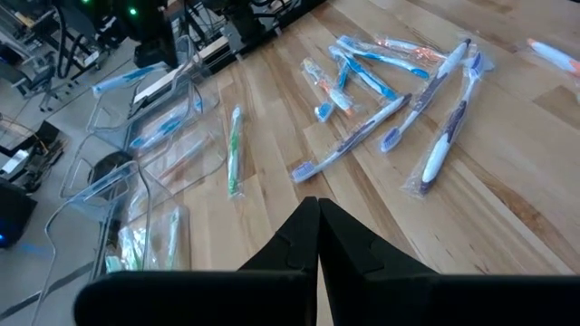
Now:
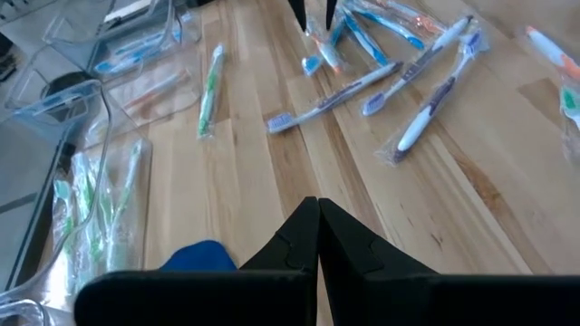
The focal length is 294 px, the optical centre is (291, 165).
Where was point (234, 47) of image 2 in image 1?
[250, 106]
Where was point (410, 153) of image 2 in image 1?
[436, 183]
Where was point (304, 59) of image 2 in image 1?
[317, 107]
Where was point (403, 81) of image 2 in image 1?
[415, 113]
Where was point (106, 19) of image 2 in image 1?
[135, 100]
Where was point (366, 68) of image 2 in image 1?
[377, 105]
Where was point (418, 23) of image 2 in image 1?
[418, 54]
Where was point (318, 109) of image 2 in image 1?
[337, 152]
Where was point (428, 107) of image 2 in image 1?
[445, 134]
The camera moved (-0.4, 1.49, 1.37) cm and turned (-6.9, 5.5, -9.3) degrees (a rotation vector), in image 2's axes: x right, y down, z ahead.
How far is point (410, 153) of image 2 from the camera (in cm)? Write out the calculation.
Same point in image 1: (436, 183)
Lens distortion: small
Without the rotation = (436, 183) rotated by (6.9, -5.5, 9.3) degrees = (400, 168)
Shift in y = 168 - 153 = 15 px
Pixels from centre = 168 - 165 = 3 px
Depth = (focal length * move down - pixels from centre * move ahead) / shift = (294 * 1.49 - 3 * 1.37) / 15 = (438.06 - 4.11) / 15 = 433.95 / 15 = 28.9 cm
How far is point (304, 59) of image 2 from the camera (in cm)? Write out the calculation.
Same point in image 1: (317, 107)
Lens distortion: small
Without the rotation = (317, 107) rotated by (6.9, -5.5, 9.3) degrees = (301, 73)
Shift in y = 73 - 59 = 14 px
Pixels from centre = 73 - 165 = -92 px
Depth = (focal length * move down - pixels from centre * move ahead) / shift = (294 * 1.49 - (-92) * 1.37) / 14 = (438.06 - (-126.04)) / 14 = 564.1 / 14 = 40.3 cm
